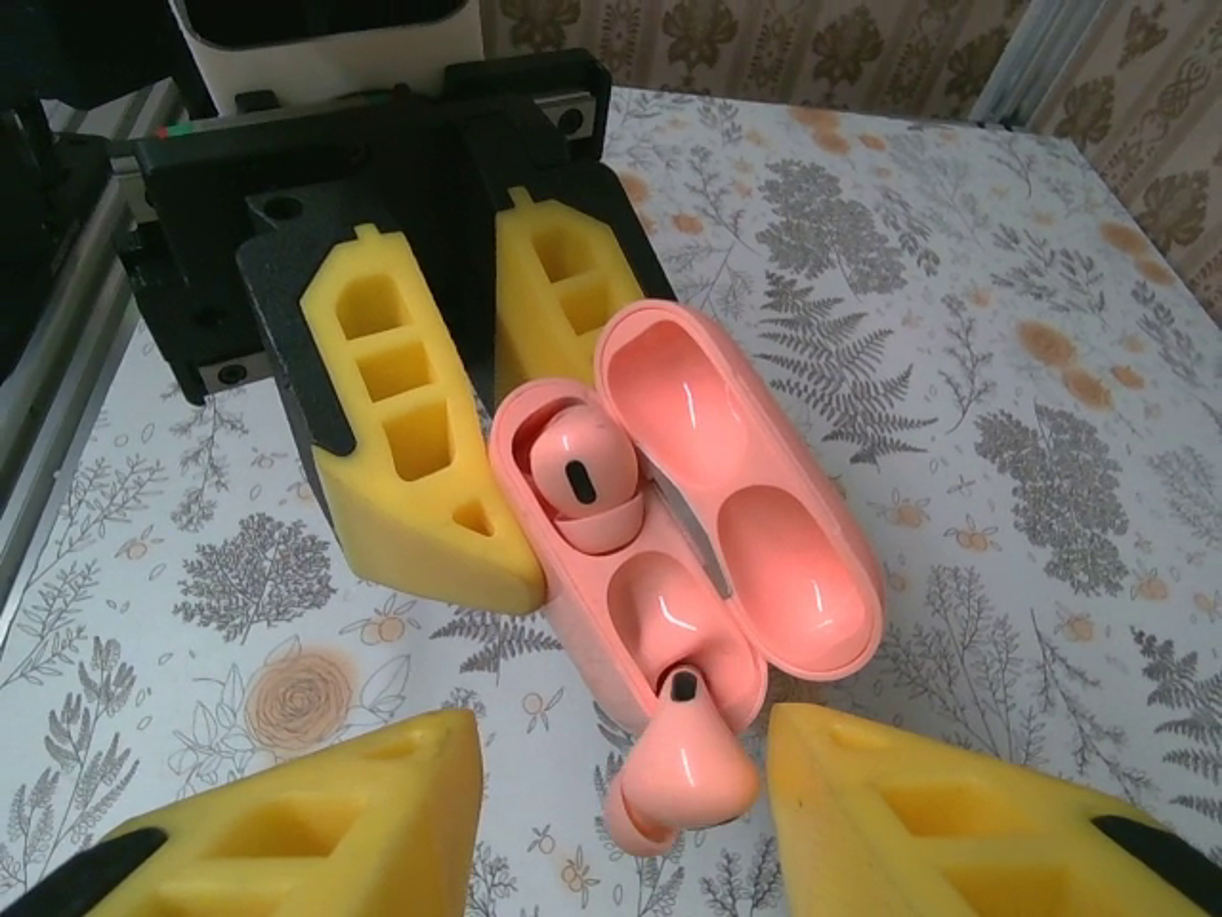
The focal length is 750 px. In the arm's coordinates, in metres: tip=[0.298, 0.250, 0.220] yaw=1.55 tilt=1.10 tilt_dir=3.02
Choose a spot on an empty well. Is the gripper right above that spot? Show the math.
Empty well: pixel (650, 602)
Spot straight below the gripper: (624, 745)
Error right in the picture ≈ 0.004 m
Error up in the picture ≈ 0.019 m
Picture right, in the arm's axes = (cos(yaw), sin(yaw)) = (cos(1.55), sin(1.55)) = (0.021, 1.000)
Picture up, in the arm's axes = (-sin(yaw), cos(yaw)) = (-1.000, 0.021)
Move = error right · picture right + error up · picture up = 0.004 · (0.021, 1.000) + 0.019 · (-1.000, 0.021) = (-0.019, 0.004) m
Target = tip + move = (0.298, 0.250) + (-0.019, 0.004) = (0.279, 0.254) m
Distance to move = √((-0.019)² + 0.004²) = 0.019 m
Lined up (within 0.02 m)? 0.019 < 0.02, so yes
